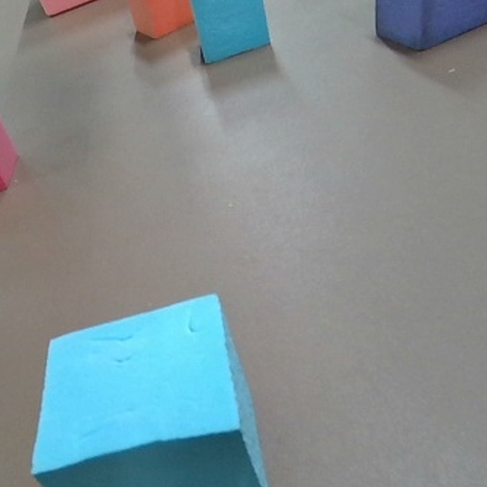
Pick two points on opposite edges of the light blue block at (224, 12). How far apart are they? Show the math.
Physical size ≈ 6.1 cm
Edge pixels: (194, 20), (264, 3)
Apparent size = sqrt((264 - 194)^2 + (20 - 3)^2) = 72 px
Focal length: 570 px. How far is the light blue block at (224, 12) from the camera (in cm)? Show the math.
Distance from the camera = focal length * physical size / apparent size = 570 * 6.1 / 72 = 48.3 cm
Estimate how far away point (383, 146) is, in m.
0.338
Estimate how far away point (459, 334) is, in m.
0.228
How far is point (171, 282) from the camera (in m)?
0.309
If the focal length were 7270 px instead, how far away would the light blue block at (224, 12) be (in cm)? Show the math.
Distance from the camera = focal length * physical size / apparent size = 7270 * 6.1 / 72 = 615.9 cm
